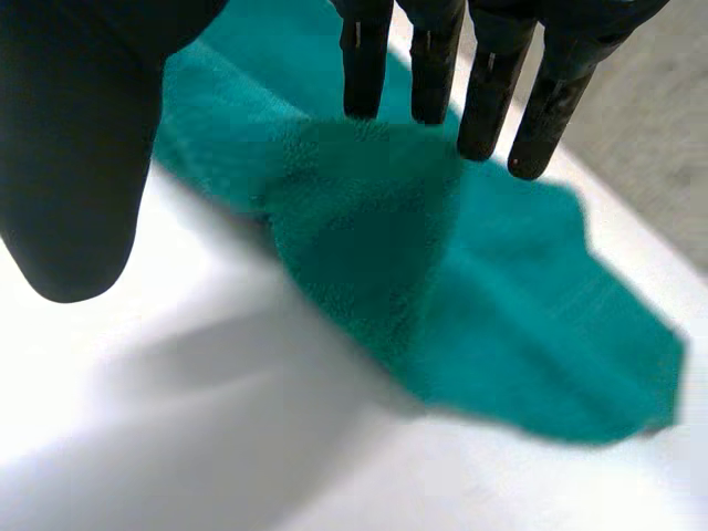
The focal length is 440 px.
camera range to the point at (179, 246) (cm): 19.1
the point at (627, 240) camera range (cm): 49.3
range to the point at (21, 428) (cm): 12.7
